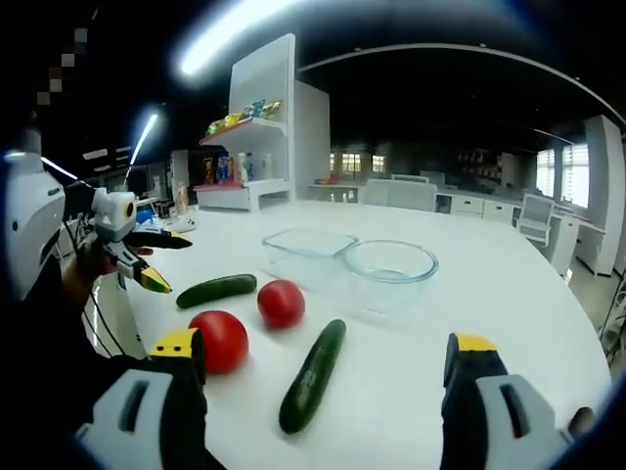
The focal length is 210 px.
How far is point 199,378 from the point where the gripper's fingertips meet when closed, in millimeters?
93

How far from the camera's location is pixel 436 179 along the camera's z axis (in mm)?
3075

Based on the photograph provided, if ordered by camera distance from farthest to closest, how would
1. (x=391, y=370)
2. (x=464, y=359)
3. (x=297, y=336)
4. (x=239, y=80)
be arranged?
(x=239, y=80)
(x=297, y=336)
(x=391, y=370)
(x=464, y=359)

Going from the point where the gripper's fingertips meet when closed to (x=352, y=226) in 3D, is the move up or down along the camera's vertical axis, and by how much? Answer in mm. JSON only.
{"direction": "up", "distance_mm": 90}

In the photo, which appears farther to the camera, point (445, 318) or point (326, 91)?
point (326, 91)

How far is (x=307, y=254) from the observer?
0.377 metres

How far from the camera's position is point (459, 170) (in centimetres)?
302.7

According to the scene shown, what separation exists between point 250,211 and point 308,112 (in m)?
2.771

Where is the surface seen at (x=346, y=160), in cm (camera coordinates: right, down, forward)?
(48.2, -152.6, 394.5)

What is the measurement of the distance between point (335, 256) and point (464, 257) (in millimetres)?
373

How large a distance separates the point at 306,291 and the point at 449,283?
0.285m

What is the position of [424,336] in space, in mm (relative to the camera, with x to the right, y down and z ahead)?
(139, 137, 235)

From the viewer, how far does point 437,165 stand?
3197 mm

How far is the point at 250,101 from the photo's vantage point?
1.300 m

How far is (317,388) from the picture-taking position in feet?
0.501

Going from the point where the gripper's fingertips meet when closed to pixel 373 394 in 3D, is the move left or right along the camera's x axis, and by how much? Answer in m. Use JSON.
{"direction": "right", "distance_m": 0.041}

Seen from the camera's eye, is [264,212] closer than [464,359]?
No

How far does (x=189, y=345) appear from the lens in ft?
0.244

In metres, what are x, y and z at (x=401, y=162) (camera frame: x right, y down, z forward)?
(1.467, -1.379, 3.485)

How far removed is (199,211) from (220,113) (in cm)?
404.9

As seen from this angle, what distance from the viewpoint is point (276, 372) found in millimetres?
194

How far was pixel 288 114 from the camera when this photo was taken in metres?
1.189

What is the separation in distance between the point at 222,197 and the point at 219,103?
377.6cm

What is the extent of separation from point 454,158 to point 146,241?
4.113 metres

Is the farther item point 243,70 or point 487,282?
point 243,70

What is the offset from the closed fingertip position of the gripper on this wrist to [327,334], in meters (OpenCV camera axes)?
(-0.006, 0.059, 0.094)

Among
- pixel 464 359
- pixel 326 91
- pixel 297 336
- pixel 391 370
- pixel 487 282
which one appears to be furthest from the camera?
pixel 326 91
